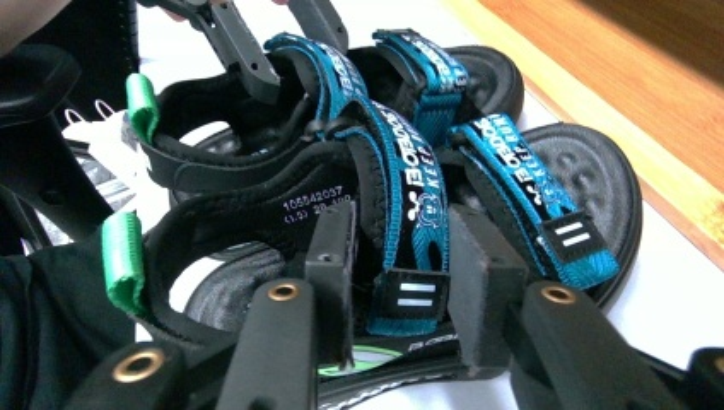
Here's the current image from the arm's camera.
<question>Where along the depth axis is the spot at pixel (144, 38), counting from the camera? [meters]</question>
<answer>around 0.364m</answer>
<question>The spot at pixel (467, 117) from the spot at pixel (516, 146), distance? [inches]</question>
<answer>around 1.9in</answer>
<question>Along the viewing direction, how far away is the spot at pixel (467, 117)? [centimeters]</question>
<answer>around 17.1cm</answer>
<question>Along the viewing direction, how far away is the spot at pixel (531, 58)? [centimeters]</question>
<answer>around 22.4cm</answer>
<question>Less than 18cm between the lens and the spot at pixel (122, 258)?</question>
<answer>yes</answer>
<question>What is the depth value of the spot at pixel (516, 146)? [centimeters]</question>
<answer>around 12.8cm</answer>
